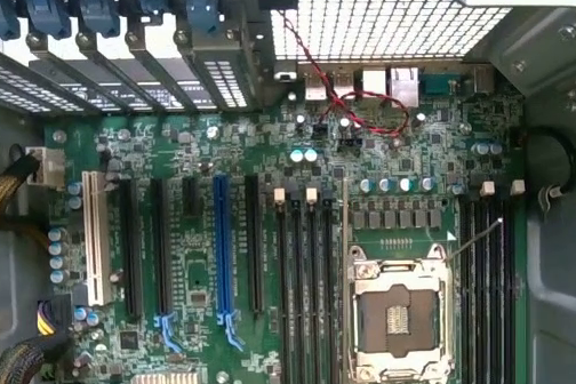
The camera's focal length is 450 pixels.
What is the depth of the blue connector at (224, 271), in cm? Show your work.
True span: about 11.1 cm
Opposite edges: (217, 175), (231, 345)
Apparent span = sqrt((231 - 217)^2 + (345 - 175)^2) = 171 px
Distance = focal length * true span / apparent span = 450 * 11.1 / 171 = 29.2 cm
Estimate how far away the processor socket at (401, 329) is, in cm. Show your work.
True span: about 8.4 cm
Opposite edges: (400, 260), (402, 381)
Apparent span = sqrt((402 - 400)^2 + (381 - 260)^2) = 121 px
Distance = focal length * true span / apparent span = 450 * 8.4 / 121 = 31.2 cm
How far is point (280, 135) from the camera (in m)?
0.303
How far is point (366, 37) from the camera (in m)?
0.232
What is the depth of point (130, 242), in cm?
29.5
